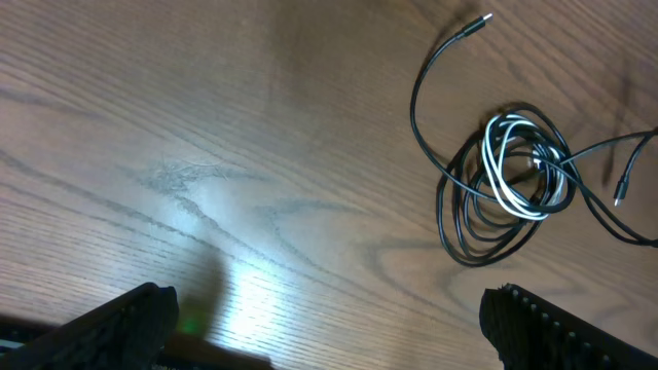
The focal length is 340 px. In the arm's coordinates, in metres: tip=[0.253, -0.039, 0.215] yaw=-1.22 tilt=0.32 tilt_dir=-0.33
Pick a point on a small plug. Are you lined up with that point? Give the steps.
Small plug: at (622, 185)
Where the gripper would land: (280, 172)
Offset right in the image ~ 0.379 m
Offset up in the image ~ -0.020 m
Image right, in the arm's axes = (cos(yaw), sin(yaw)) = (cos(-1.22), sin(-1.22)) = (0.344, -0.939)
Image up, in the arm's axes = (-sin(yaw), cos(yaw)) = (0.939, 0.344)
Move = offset right * image right + offset up * image up = 0.379 * (0.344, -0.939) + (-0.020) * (0.939, 0.344) = (0.112, -0.363) m
New position = tip + move = (0.253, -0.039) + (0.112, -0.363) = (0.365, -0.402) m
Distance to move = sqrt(0.112**2 + (-0.363)**2) = 0.380 m
Lined up (within 0.02 m)? 0.380 >= 0.02, so no
